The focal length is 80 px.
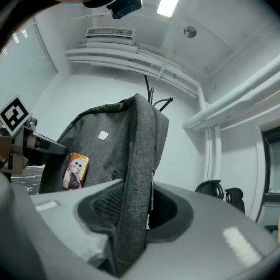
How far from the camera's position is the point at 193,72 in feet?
4.09

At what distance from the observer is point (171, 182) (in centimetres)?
118.2

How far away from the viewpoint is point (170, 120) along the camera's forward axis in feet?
4.77

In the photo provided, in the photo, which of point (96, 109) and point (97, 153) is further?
point (96, 109)

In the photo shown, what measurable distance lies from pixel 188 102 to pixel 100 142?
2155mm

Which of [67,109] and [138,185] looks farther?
[67,109]

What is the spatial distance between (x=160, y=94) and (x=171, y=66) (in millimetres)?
573

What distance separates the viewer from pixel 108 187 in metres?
0.07

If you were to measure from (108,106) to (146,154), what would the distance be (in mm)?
167

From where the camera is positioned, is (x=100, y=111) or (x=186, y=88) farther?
(x=186, y=88)

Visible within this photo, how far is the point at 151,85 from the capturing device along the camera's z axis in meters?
1.56

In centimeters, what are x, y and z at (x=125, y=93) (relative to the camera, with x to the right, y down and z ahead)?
(-26.3, -86.1, 138.1)

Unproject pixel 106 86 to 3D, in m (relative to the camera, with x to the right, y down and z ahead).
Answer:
(-0.634, -1.016, 1.336)

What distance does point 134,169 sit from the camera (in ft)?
0.32

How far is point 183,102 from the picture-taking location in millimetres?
1656

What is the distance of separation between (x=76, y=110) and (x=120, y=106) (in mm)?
1431

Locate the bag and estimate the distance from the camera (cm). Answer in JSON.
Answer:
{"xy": [134, 214], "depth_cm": 7.5}

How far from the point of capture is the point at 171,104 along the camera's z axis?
155.7 cm
